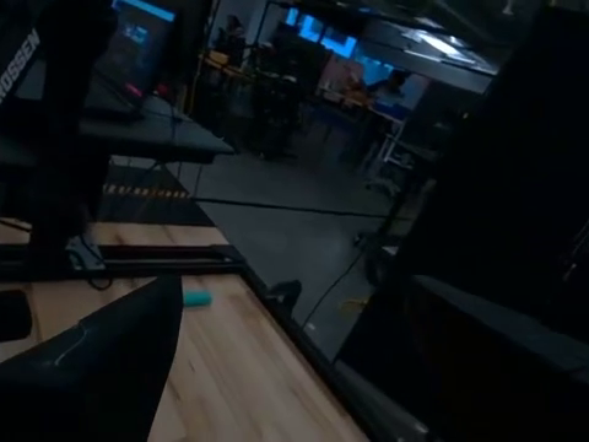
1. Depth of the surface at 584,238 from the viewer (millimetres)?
Approx. 1480 mm.
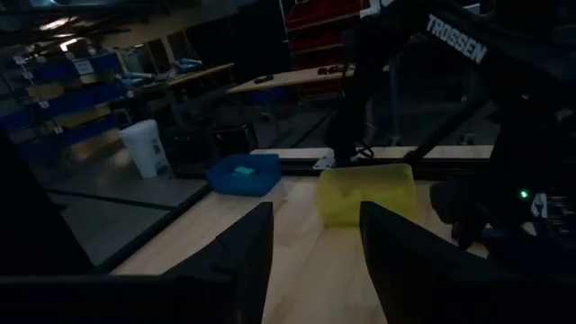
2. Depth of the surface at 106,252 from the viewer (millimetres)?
Approx. 2207 mm.
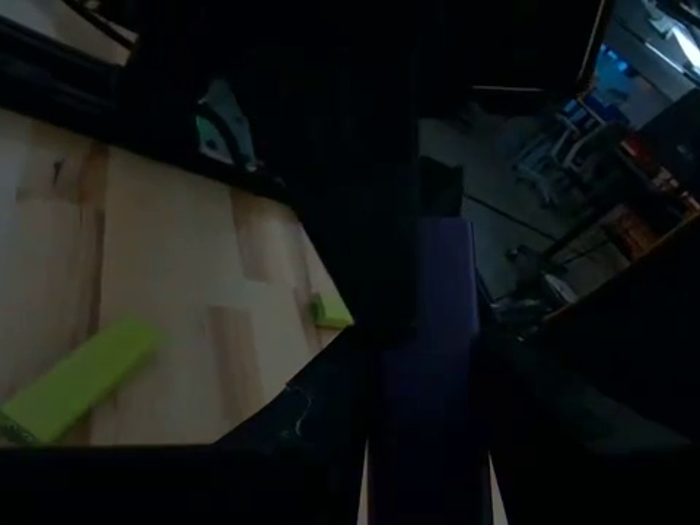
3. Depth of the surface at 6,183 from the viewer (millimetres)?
Approx. 282 mm.
